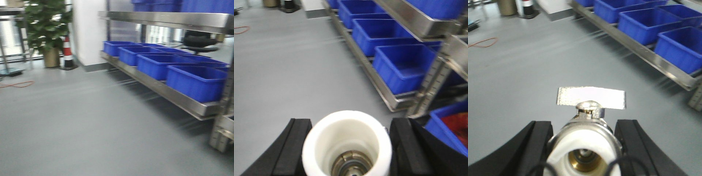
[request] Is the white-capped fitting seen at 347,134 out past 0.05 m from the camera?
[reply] Yes
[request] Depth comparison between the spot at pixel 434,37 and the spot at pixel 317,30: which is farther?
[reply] The spot at pixel 317,30
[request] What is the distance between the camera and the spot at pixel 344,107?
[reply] 1.52 m
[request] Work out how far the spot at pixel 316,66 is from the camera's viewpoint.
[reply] 1.87 m
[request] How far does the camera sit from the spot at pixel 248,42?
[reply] 2.11 m
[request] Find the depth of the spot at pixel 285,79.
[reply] 1.72 m
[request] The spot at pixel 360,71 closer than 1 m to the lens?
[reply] No
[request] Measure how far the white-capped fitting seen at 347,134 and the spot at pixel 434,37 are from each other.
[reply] 0.84 m
